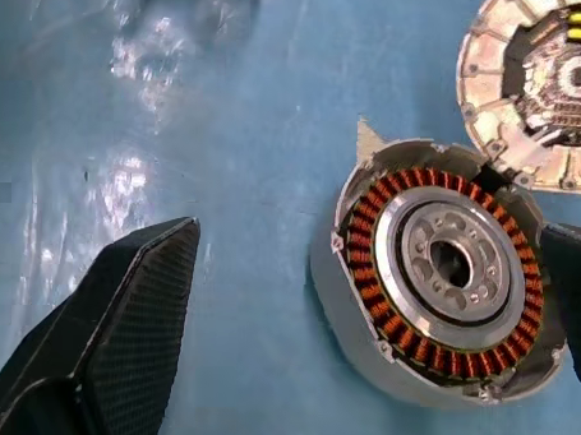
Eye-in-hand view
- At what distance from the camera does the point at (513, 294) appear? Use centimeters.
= 16.9
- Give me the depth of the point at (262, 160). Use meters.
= 0.199
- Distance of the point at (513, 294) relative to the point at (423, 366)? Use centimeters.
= 4.5
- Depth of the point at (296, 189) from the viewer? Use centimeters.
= 19.7
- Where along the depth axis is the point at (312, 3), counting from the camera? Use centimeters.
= 25.0
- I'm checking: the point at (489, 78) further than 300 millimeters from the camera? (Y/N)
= N
